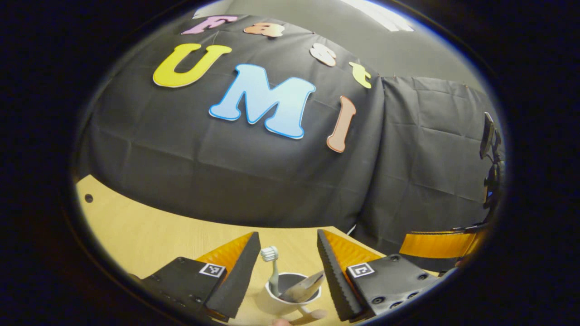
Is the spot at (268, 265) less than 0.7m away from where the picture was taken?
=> yes
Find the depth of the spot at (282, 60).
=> approx. 0.580m
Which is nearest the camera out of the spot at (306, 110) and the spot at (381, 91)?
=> the spot at (306, 110)
